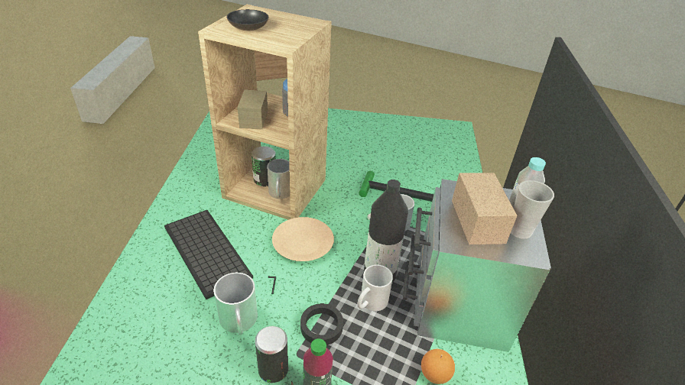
By how much does the camera's distance to the surface at 222,138 exceed its distance to the mug seen at 235,293? Roughly is fine.
It's 194 millimetres deeper.

i need the depth for the surface at 488,307
Roughly is fine.
It's roughly 1033 millimetres from the lens.

Report the depth value at the bottle seen at 317,364. Roughly is fine.
Roughly 934 millimetres from the viewpoint.

